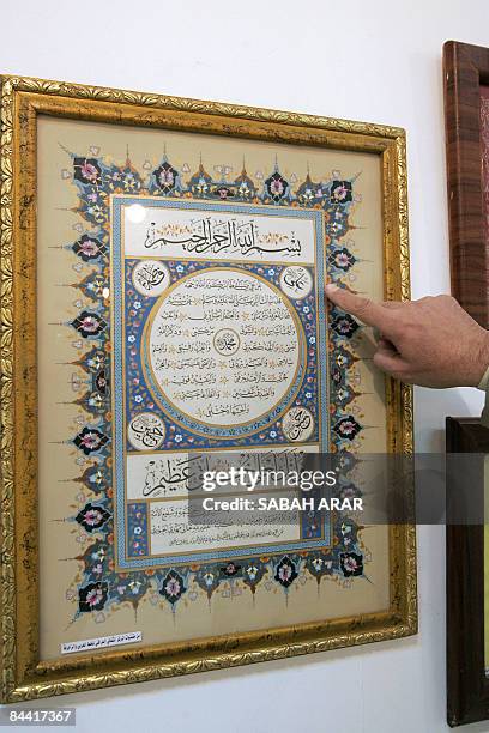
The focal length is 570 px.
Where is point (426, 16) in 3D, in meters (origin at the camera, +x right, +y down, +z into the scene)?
(0.28, -0.53, 0.86)

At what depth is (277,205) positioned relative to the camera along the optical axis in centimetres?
77

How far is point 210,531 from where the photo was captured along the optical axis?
73 centimetres

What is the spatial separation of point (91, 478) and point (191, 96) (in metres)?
0.51

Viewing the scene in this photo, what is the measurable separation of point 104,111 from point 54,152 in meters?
0.08

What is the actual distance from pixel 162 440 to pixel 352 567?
32 centimetres

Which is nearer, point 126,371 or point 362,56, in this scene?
point 126,371

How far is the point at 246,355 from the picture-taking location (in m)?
0.75

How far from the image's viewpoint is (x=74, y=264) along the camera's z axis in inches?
27.0

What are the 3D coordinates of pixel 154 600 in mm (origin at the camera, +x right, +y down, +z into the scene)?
(-112, 291, 703)

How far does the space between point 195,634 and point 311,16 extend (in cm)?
86

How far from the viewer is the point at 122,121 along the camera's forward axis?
2.30 feet

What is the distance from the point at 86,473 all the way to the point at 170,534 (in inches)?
5.1

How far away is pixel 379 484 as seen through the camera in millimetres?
800

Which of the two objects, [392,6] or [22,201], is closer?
[22,201]

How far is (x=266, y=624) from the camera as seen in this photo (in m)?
0.75

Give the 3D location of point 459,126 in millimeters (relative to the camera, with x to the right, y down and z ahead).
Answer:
(314, -350, 825)

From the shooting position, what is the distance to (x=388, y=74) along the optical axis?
0.84 metres

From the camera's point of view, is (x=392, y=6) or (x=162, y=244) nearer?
(x=162, y=244)

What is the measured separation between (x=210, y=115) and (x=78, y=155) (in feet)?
0.59

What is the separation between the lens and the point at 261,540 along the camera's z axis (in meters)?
0.75
